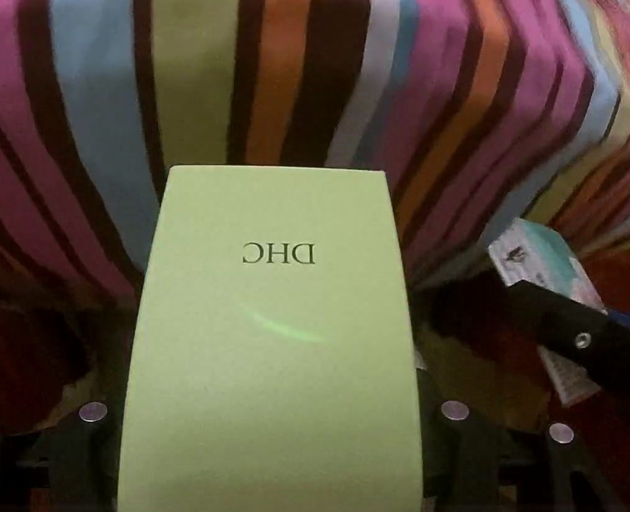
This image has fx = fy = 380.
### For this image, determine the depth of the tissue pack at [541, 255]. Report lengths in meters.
Approximately 0.11 meters.

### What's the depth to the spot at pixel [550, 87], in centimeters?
Approximately 16 centimeters.

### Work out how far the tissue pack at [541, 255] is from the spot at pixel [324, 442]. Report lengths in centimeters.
Approximately 9 centimeters.

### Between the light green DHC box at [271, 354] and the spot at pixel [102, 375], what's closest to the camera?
The light green DHC box at [271, 354].

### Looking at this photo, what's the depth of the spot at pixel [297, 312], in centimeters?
Approximately 9 centimeters.

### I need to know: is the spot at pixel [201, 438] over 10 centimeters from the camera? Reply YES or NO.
NO.

